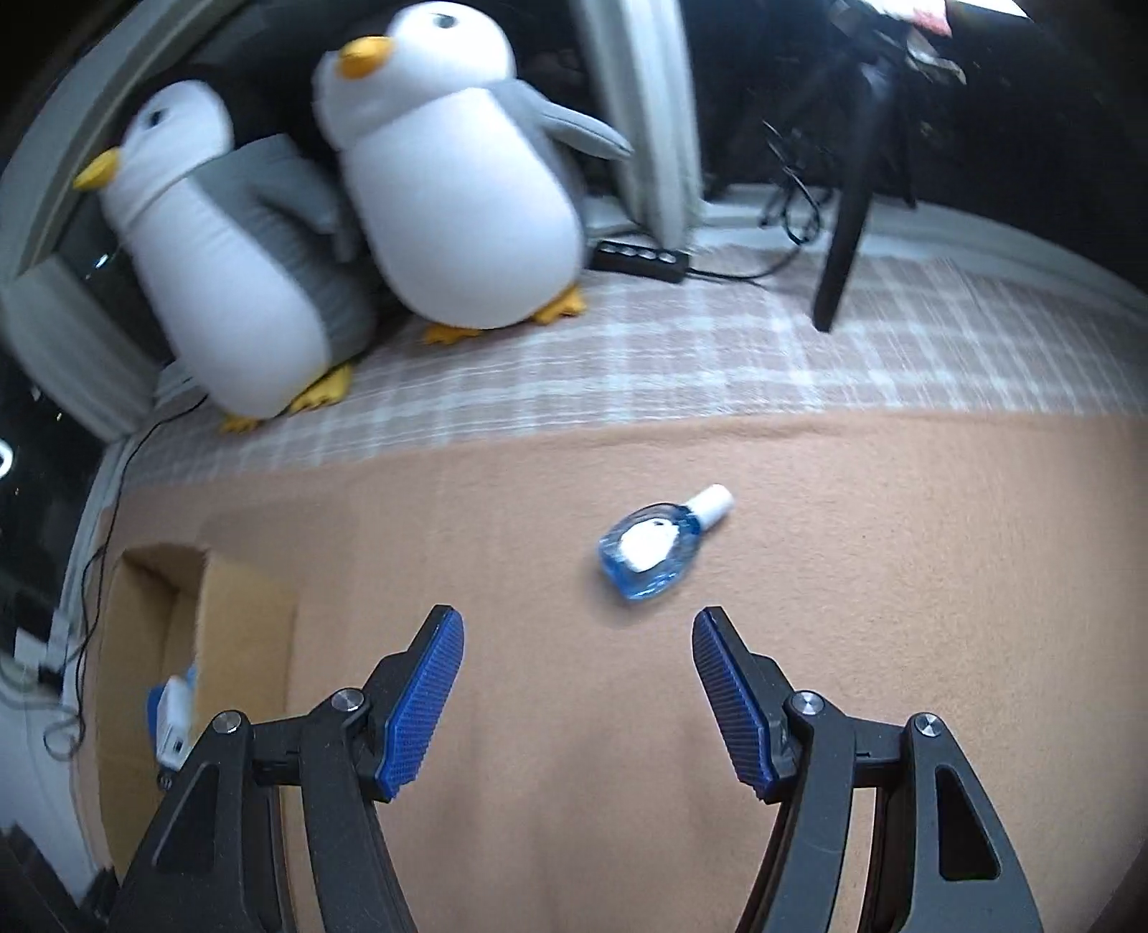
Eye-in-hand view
1. Edge to edge, how wide is the small blue eye-drop bottle in mm? A rough figure will do. Number only.
27
2. Taking depth into account, what's the distance between the small blue eye-drop bottle located at x=651, y=545 and the white cap located at x=711, y=503 in mm? A rough figure will do. Number only.
31
3. At what distance from the camera does the white cap appear in mm? A rough figure will do. Number only.
170
